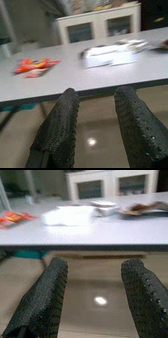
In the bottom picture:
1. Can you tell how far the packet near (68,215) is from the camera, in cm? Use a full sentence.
The z-distance from the camera to the packet near (68,215) is 41.5 cm.
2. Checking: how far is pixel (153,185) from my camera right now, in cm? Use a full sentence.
Pixel (153,185) appears at a camera distance of 109.9 cm.
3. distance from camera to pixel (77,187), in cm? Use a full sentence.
The z-distance from the camera to pixel (77,187) is 121.3 cm.
